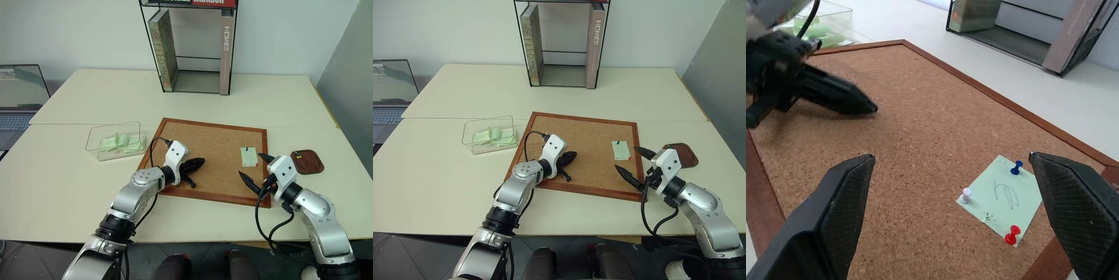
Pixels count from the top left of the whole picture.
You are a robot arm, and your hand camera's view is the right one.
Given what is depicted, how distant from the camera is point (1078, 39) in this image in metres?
0.405

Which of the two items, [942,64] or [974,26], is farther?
[974,26]

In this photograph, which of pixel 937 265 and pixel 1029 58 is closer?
pixel 937 265

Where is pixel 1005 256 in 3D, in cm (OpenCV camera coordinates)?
(4.7, 7.2, 14.1)

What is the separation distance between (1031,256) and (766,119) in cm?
24.0

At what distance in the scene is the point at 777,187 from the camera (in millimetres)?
156

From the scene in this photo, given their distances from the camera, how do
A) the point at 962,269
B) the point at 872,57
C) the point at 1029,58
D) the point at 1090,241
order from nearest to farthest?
the point at 1090,241 < the point at 962,269 < the point at 872,57 < the point at 1029,58

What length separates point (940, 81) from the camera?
0.313 meters

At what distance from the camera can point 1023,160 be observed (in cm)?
21.3

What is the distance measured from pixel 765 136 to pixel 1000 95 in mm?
263

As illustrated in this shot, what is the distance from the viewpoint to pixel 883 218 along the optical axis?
5.90 inches

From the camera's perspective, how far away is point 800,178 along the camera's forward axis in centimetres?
16.4

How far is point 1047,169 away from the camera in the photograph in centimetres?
8.6

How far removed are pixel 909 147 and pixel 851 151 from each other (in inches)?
1.91

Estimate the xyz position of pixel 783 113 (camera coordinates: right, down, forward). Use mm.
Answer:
(-138, -25, 215)

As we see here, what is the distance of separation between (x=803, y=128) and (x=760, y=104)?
3.7cm

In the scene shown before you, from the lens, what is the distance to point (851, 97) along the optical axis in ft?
0.712
